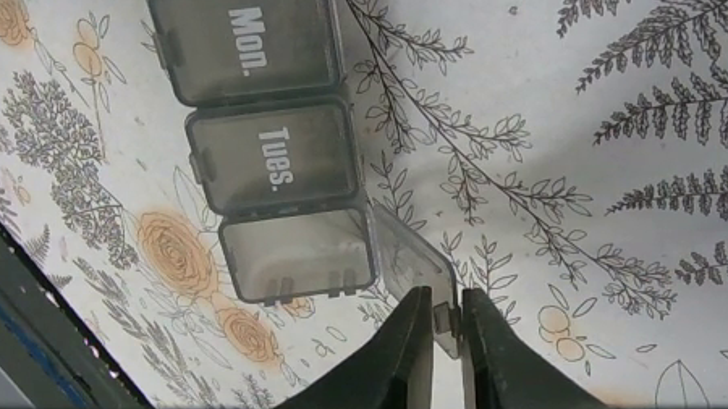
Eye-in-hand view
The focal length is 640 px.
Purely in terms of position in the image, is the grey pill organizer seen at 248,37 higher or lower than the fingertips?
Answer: higher
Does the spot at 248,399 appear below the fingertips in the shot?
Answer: yes
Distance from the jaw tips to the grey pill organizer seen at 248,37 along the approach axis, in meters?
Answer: roughly 0.040m
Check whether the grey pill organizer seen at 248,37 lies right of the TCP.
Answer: no
